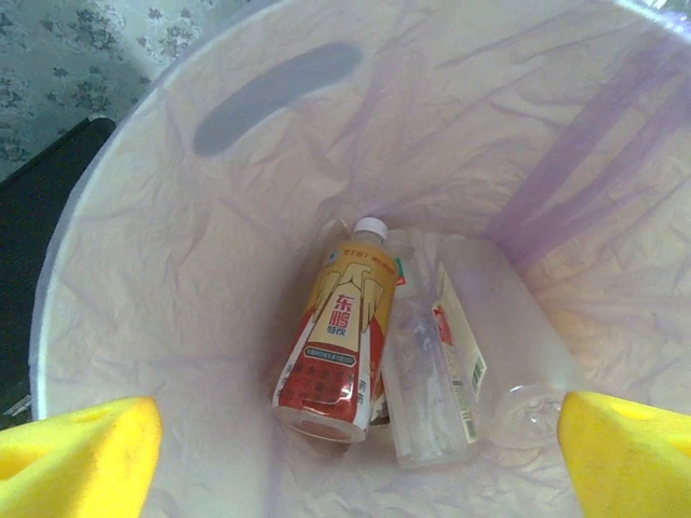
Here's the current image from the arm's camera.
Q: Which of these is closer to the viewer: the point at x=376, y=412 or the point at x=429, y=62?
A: the point at x=429, y=62
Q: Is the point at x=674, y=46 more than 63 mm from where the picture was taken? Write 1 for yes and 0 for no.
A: 1
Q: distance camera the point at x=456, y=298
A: 327 mm
